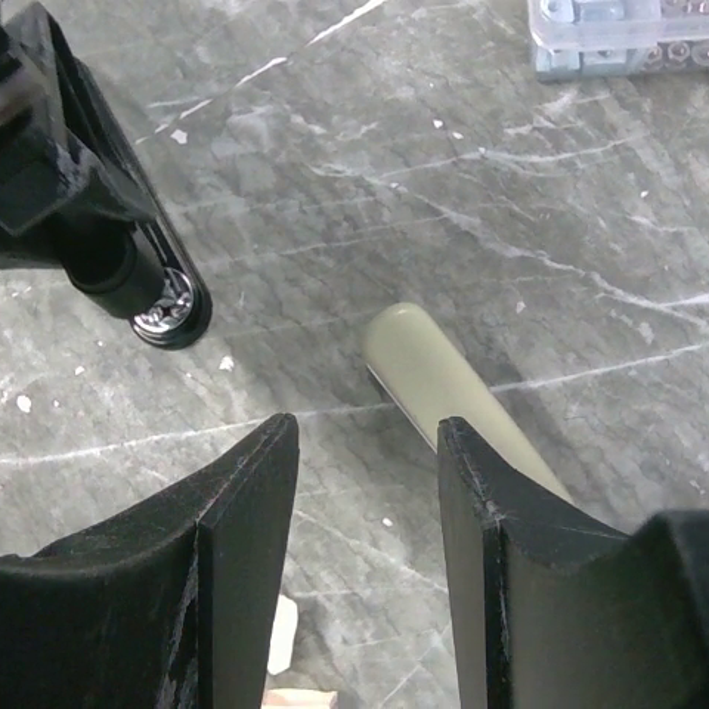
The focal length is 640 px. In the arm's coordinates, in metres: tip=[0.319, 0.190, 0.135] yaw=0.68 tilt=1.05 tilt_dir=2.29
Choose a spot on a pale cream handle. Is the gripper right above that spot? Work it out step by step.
Pale cream handle: pixel (448, 392)
Going straight down, the gripper lands at: (399, 448)
Error right in the picture ≈ 0.020 m
Error up in the picture ≈ 0.018 m
Picture right, in the arm's axes = (cos(yaw), sin(yaw)) = (cos(0.68), sin(0.68)) = (0.778, 0.629)
Picture up, in the arm's axes = (-sin(yaw), cos(yaw)) = (-0.629, 0.778)
Move = error right × picture right + error up × picture up = 0.020 × (0.778, 0.629) + 0.018 × (-0.629, 0.778) = (0.004, 0.027) m
New position = tip + move = (0.319, 0.190) + (0.004, 0.027) = (0.323, 0.217) m
Length of the move = √(0.004² + 0.027²) = 0.027 m
Lined up (within 0.02 m)? 0.027 ≥ 0.02, so no
